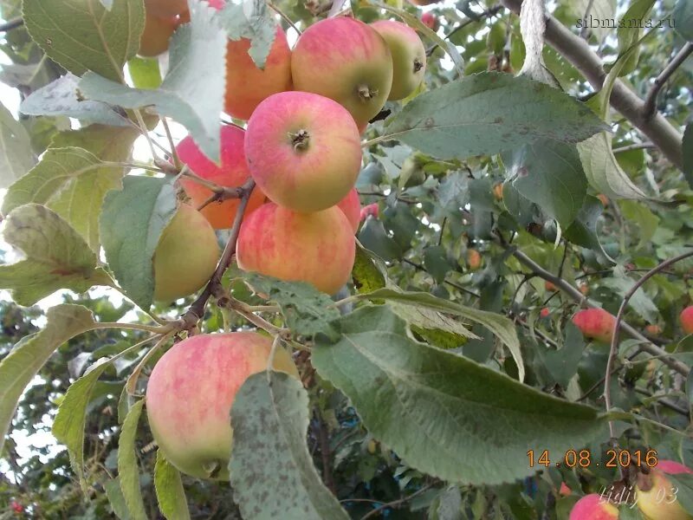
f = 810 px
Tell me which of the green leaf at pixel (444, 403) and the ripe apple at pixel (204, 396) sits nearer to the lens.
the green leaf
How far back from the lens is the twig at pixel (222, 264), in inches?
about 11.2 inches
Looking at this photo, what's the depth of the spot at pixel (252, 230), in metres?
about 0.289 metres
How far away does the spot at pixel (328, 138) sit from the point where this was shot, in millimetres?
about 267 millimetres
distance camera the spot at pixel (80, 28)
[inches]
about 10.5 inches
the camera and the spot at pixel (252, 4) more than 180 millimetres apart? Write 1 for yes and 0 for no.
1
